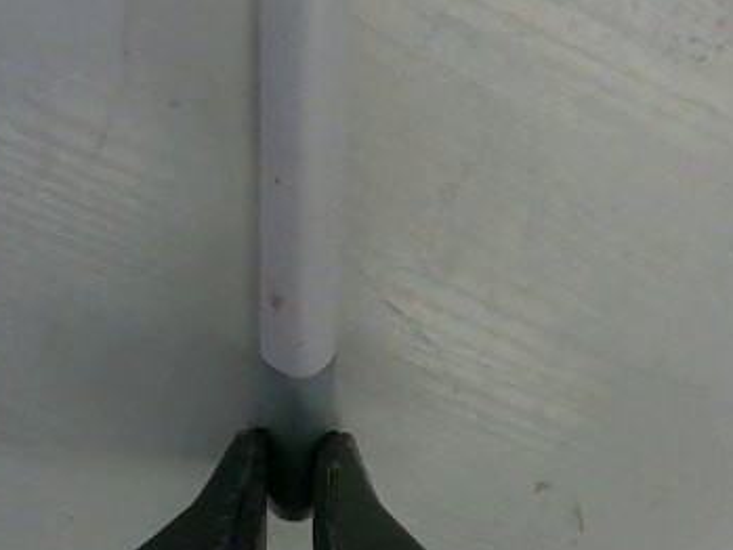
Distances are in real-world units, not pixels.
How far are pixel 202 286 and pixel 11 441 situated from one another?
4.6cm

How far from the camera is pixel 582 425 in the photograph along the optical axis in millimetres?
156

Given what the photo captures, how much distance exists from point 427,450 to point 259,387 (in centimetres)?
3.5

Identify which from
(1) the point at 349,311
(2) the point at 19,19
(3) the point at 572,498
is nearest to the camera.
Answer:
(2) the point at 19,19

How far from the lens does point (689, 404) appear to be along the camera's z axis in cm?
15.7

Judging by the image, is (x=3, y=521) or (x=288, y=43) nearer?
(x=288, y=43)

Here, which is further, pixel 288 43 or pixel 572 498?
pixel 572 498

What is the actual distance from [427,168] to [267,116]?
2.7 centimetres

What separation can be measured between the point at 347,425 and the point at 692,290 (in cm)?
6.7

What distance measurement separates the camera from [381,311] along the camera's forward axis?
0.143 metres

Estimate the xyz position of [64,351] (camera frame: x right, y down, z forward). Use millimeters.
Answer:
(-52, 13, 139)

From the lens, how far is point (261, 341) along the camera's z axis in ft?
0.466

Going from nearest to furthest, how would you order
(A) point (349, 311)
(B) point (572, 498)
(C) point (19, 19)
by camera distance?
(C) point (19, 19)
(A) point (349, 311)
(B) point (572, 498)

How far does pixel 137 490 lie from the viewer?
15.1cm

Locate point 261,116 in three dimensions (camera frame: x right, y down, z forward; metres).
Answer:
(-0.016, -0.024, 0.128)

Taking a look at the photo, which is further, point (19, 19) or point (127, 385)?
point (127, 385)

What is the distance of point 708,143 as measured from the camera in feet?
0.453

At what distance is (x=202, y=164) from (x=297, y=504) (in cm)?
5.6

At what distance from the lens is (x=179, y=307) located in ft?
0.453

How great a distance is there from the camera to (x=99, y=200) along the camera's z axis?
130 millimetres

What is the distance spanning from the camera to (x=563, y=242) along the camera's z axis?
142 mm

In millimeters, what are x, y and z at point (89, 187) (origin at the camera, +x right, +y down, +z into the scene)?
(-44, -14, 129)

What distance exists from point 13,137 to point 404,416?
81mm
